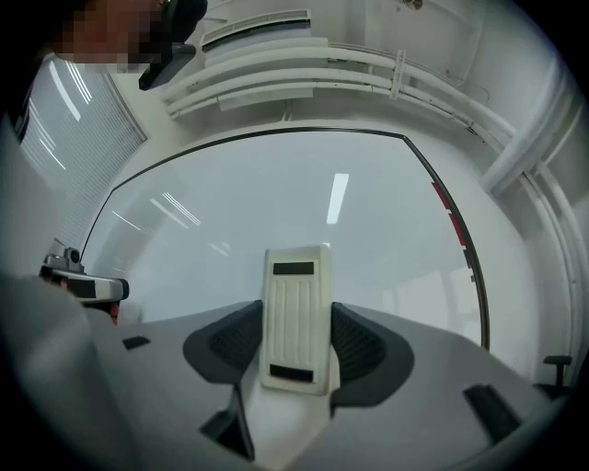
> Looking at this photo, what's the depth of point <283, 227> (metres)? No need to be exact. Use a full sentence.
Looking through the camera, point <283, 227> is about 0.16 metres away.
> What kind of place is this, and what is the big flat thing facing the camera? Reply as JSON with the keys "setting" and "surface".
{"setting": "indoor room", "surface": "whiteboard"}
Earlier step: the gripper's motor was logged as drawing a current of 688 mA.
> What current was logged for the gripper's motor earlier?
688 mA
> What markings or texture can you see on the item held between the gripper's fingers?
It has raised lengthwise ridges and a dark rectangular strip near each end.
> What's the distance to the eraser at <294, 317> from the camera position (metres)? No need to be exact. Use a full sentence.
The estimated depth of the eraser at <294, 317> from the camera is 0.09 metres.
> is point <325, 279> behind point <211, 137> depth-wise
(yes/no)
No
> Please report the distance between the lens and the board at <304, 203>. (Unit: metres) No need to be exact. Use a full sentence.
The camera is separated from the board at <304, 203> by 0.17 metres.
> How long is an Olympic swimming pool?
50 metres
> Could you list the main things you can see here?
There is a gripper holding a pale ridged block, a dark-framed whiteboard, white pipes, window blinds and part of a person.
